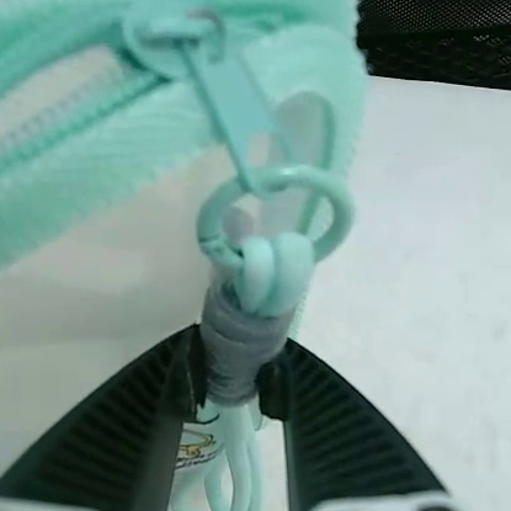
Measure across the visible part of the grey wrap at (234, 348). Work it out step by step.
Physical span: about 1.7 cm
Edge pixels: (201, 335), (267, 361)
Apparent span = sqrt((267 - 201)^2 + (361 - 335)^2) = 71 px
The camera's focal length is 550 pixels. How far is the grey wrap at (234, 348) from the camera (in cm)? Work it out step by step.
Distance = focal length * physical span / apparent span = 550 * 1.7 / 71 = 13.2 cm
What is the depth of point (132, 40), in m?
0.10
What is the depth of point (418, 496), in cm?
8.4
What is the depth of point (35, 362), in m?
0.30
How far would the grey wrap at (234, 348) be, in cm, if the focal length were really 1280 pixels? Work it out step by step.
Distance = focal length * physical span / apparent span = 1280 * 1.7 / 71 = 30.6 cm
